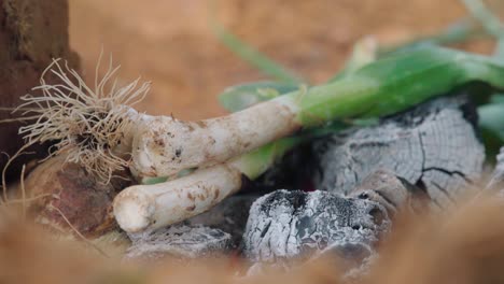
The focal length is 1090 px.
width check, the white onion stalk at <193, 189> vs 3.9 cm: is it wider
A. Yes
B. No
Answer: B.
How far does the camera sit from the white onion stalk at <193, 189>?
A. 114.6 cm
B. 57.2 cm
C. 81.0 cm
D. 40.4 cm
Answer: B.
How much does the charcoal at <408, 152> measure along its longest side?
A. 10.2 cm
B. 5.1 cm
Answer: A.
